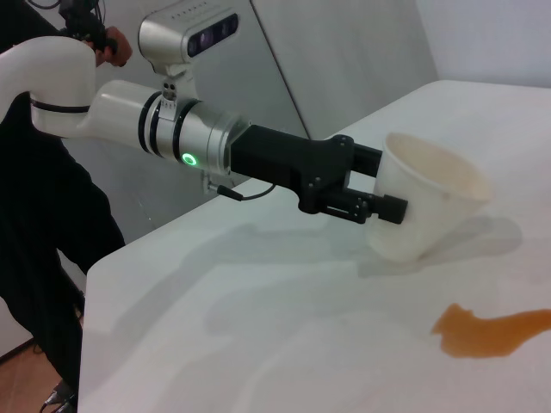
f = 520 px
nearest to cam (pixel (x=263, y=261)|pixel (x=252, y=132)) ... pixel (x=252, y=132)
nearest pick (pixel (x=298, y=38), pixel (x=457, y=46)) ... pixel (x=457, y=46)
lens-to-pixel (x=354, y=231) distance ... 50.9 cm
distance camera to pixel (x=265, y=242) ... 56.5 cm
